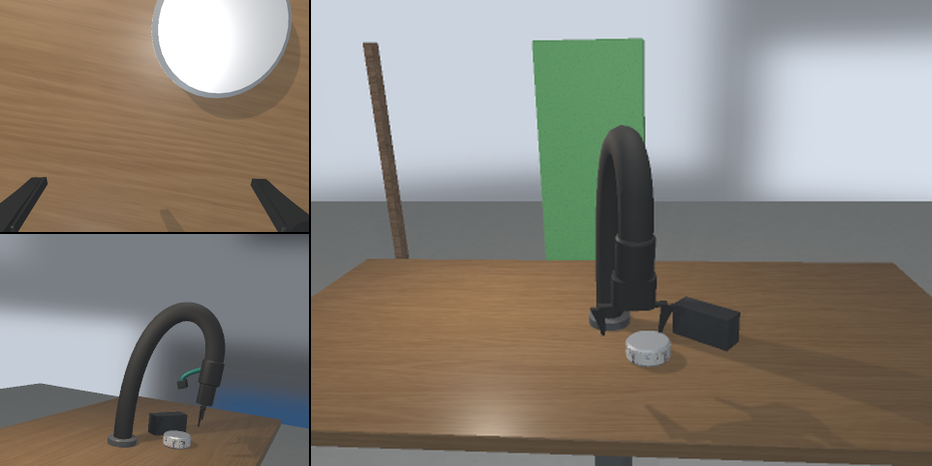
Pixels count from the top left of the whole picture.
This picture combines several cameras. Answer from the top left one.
1. Depth of the spot at x=30, y=148 from the viewer?
Roughly 7.9 inches
2. Does the spot at x=83, y=170 lie farther from the camera than the can at x=219, y=42? Yes or no?
Yes
3. how far away is the spot at x=127, y=0 from the camera in this shot
Roughly 6.6 inches
4. Which is at less depth: the spot at x=221, y=86 or the spot at x=44, y=210?
The spot at x=221, y=86
5. Need depth of the spot at x=192, y=158 from the camera.
Roughly 7.9 inches
6. how far is it the spot at x=221, y=86 to the can at x=219, y=42
Roughly 1.0 inches
7. Find the depth of the spot at x=194, y=214.
Roughly 8.5 inches
